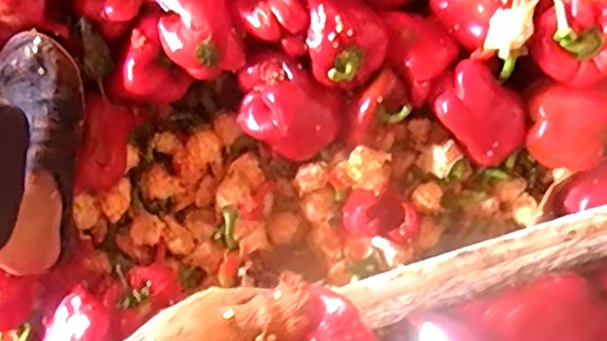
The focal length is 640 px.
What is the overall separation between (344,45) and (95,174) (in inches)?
11.37

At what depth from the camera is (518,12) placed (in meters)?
0.643

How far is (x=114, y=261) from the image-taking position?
727 mm

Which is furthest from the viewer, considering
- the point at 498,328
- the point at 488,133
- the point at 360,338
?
the point at 488,133

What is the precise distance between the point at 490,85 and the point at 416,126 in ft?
0.348

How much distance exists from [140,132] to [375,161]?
0.881 ft

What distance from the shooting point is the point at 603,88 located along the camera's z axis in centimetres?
68.2

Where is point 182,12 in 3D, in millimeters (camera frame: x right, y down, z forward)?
(-117, -152, 626)

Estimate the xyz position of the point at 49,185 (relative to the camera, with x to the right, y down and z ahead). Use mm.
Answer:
(-244, 15, 615)

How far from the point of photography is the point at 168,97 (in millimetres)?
683

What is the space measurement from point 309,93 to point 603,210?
31.5cm

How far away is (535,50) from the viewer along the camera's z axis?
678 mm

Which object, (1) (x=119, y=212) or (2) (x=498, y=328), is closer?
(2) (x=498, y=328)

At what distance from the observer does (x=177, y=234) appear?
0.717 m

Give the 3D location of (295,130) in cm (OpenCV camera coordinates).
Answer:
(-0.9, -4.1, 66.3)

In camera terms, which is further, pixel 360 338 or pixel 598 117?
pixel 598 117

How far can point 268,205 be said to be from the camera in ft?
2.454

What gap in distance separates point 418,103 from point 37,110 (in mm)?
390

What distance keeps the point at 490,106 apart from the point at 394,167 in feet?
0.444

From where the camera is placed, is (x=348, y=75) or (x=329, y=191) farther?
(x=329, y=191)

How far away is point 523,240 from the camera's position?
44.0 cm

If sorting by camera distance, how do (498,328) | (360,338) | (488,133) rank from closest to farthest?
(360,338)
(498,328)
(488,133)

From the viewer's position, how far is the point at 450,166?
0.715 meters
